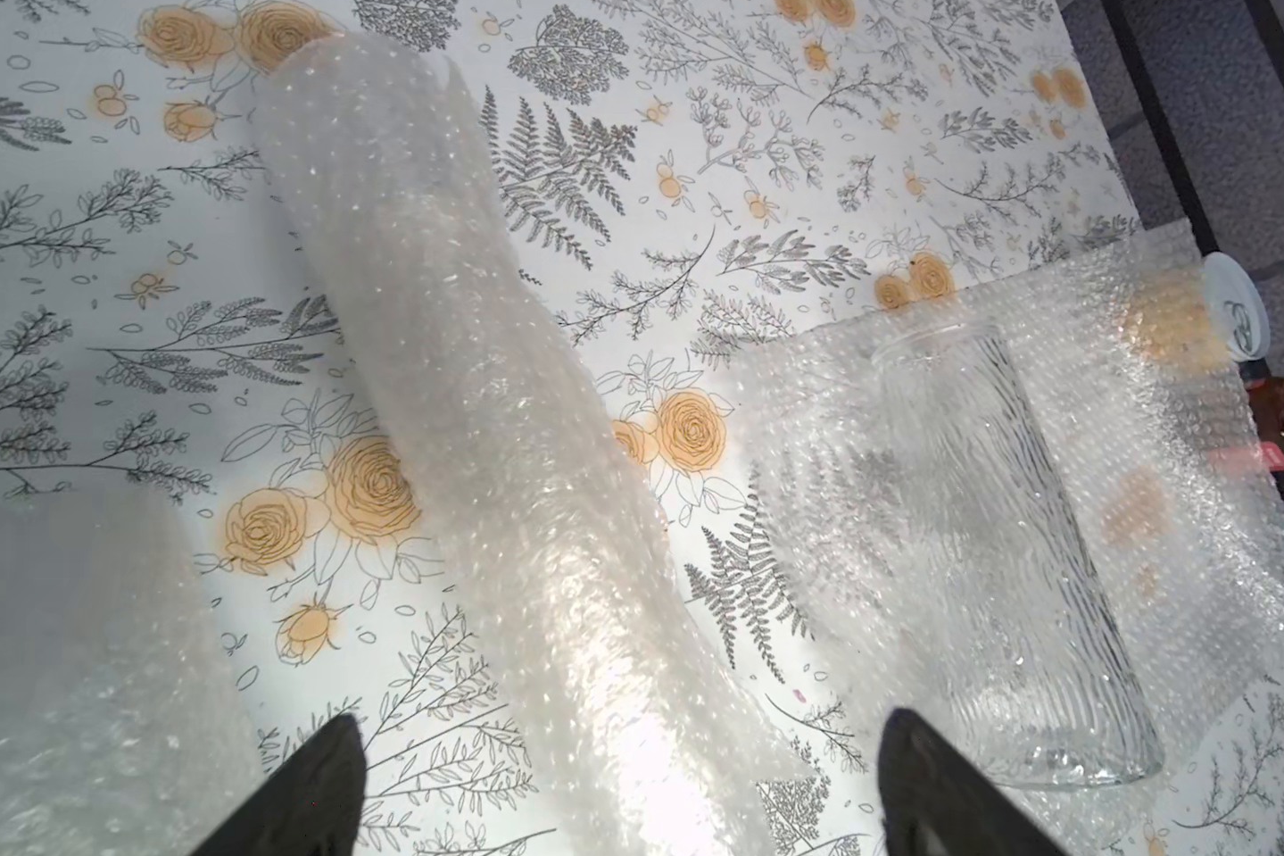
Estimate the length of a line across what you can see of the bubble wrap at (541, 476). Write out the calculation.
Actual size ≈ 7.2 cm
Edges: (427, 531), (614, 441)
Apparent size = √((614 − 427)² + (531 − 441)²) = 208 px
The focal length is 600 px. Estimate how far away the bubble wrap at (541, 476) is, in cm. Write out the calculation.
Depth = focal length × actual size ÷ apparent size = 600 × 7.2 ÷ 208 = 20.8 cm
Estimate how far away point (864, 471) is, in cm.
33.5
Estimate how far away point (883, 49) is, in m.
0.439
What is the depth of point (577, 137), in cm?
31.9
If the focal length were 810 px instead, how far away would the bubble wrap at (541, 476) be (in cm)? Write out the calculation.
Depth = focal length × actual size ÷ apparent size = 810 × 7.2 ÷ 208 = 28.0 cm
